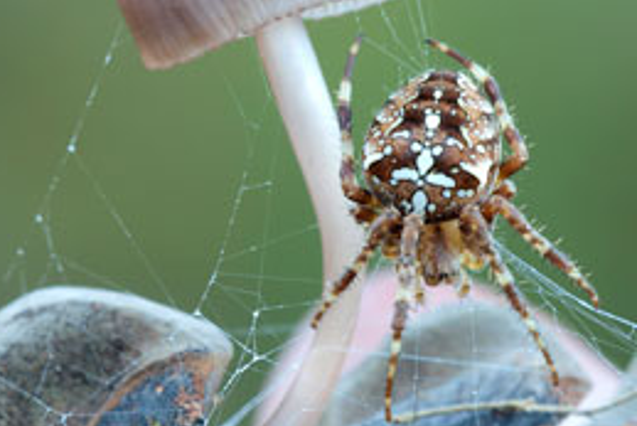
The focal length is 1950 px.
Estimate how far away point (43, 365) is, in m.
0.047
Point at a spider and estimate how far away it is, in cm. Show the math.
Pixel: (436, 190)
Edges: (387, 417), (431, 43)
Size in pixels = √((431 − 387)² + (417 − 43)²) = 377 px
True size ≈ 1.0 cm
Distance from the camera = focal length × true size / size in pixels = 1950 × 1.0 / 377 = 5.2 cm
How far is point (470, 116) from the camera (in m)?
0.051
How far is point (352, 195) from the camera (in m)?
0.053
